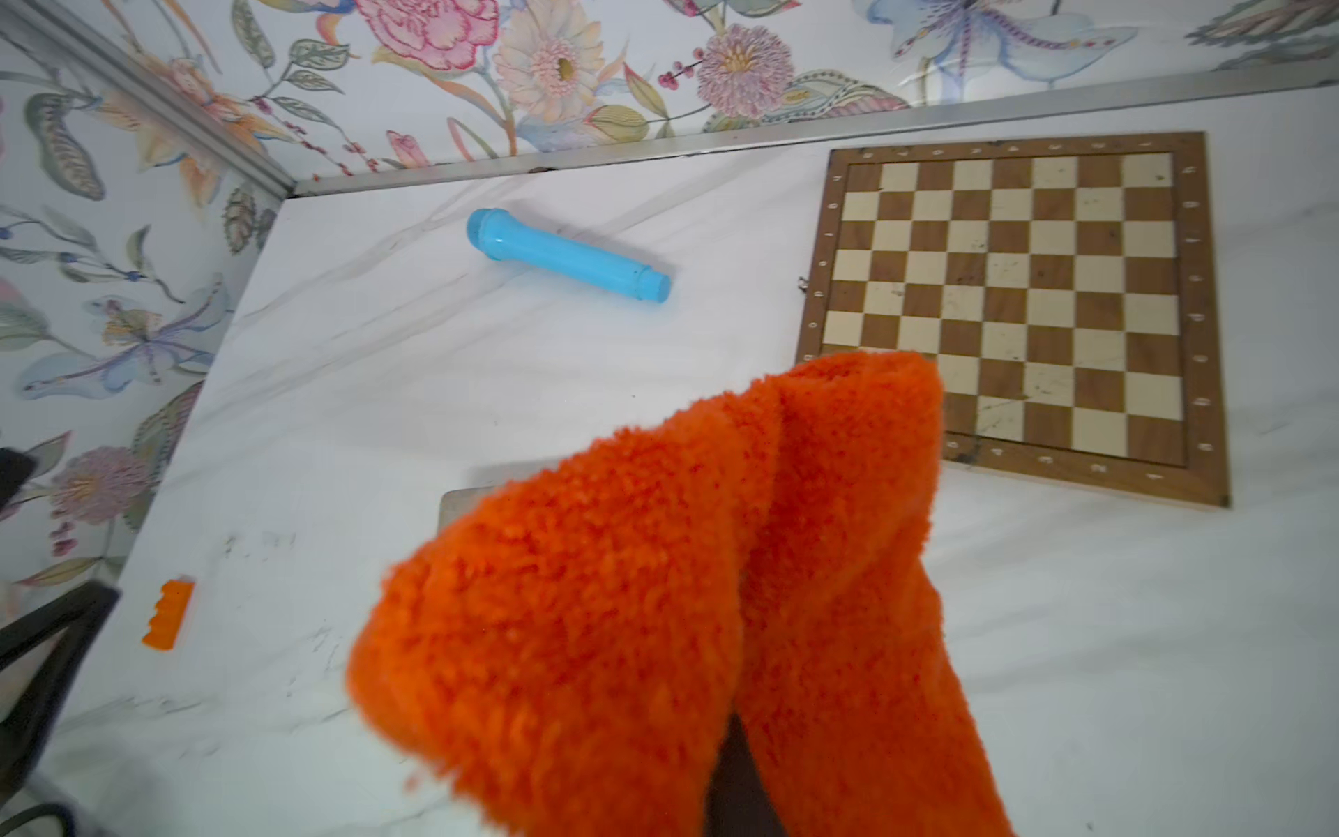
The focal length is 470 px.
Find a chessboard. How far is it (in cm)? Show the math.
Pixel: (1020, 259)
Endpoints: (1002, 141), (1014, 473)
Span in the image = √((1014 - 1002)² + (473 - 141)²) = 332 px
True span ≈ 23.8 cm
Depth = focal length · true span / span in the image = 470 · 23.8 / 332 = 33.7 cm
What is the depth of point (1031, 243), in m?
0.329
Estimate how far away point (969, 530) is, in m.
0.305
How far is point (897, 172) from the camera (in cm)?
37.8
